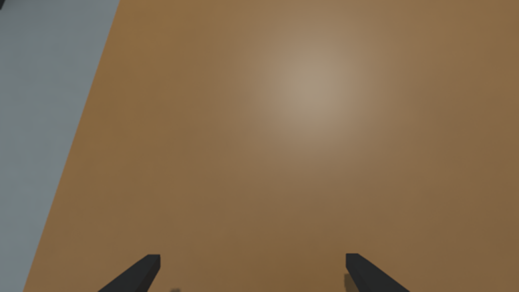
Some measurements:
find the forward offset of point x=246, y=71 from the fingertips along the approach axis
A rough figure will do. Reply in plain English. In the pointing direction, the distance still to close between the jaws and point x=246, y=71 is 7 centimeters.
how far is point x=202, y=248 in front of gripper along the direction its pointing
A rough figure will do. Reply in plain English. Counting only the direction the gripper points, point x=202, y=248 is ahead of the jaw tips by 3 centimeters.
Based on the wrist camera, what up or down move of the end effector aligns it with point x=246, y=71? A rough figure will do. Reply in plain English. In gripper coordinates, the vertical delta from the gripper's pointing axis to point x=246, y=71 is 10 centimeters up.
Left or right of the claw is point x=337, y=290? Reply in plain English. Aligning the TCP with point x=337, y=290 requires a shift to the right.
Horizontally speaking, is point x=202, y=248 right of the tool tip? Nope.
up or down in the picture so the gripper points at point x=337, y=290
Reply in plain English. To point straight at point x=337, y=290, the robot's hand shifts in its camera picture down.
